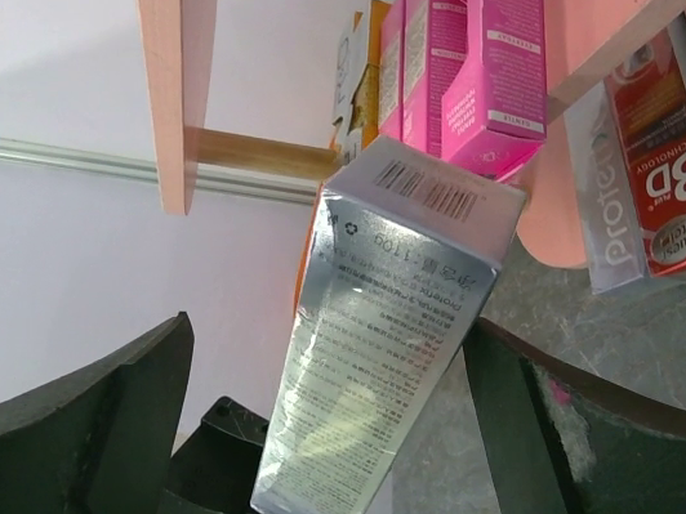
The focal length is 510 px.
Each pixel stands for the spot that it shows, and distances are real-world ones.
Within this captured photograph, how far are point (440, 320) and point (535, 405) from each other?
1.15 inches

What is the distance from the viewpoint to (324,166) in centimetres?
43.8

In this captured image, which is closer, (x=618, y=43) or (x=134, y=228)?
(x=618, y=43)

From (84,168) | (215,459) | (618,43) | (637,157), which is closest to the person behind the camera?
(618,43)

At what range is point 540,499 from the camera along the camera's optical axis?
0.317 ft

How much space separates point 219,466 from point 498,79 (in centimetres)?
23.0

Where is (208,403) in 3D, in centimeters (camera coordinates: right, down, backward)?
(-22.7, 24.8, -84.4)

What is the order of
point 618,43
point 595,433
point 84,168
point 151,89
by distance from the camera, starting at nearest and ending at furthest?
1. point 595,433
2. point 618,43
3. point 151,89
4. point 84,168

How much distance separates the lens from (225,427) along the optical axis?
0.28 m

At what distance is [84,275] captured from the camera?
0.85 metres

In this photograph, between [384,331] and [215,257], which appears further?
[215,257]

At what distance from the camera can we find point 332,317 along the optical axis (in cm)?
13.4

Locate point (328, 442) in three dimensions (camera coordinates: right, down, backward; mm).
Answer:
(-5, 62, -167)

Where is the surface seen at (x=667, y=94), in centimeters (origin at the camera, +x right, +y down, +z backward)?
(19.6, -9.8, -30.4)

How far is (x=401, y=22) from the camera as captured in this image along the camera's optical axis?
1.027 ft

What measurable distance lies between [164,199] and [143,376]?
0.779 feet

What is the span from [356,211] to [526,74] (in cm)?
14.0

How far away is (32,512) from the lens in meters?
0.07

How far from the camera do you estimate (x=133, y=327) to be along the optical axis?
847mm

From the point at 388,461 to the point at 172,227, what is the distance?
83.1 cm

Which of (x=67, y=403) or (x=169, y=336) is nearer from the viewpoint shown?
(x=67, y=403)

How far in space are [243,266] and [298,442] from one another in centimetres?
77.9

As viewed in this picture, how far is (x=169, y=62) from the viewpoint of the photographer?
20.0cm
